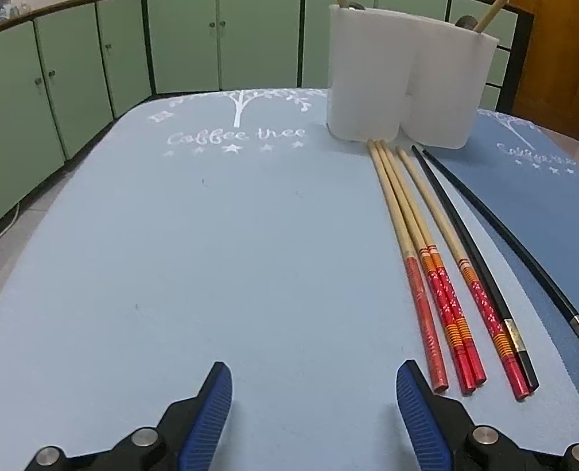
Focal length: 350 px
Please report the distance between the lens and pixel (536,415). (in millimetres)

113 millimetres

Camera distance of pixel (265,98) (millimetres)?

393 millimetres

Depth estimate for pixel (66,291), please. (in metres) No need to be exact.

0.17 metres

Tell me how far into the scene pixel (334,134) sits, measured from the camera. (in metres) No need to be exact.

0.32 metres

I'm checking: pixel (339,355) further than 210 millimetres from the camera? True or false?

false

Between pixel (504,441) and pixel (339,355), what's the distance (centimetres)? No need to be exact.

9 centimetres

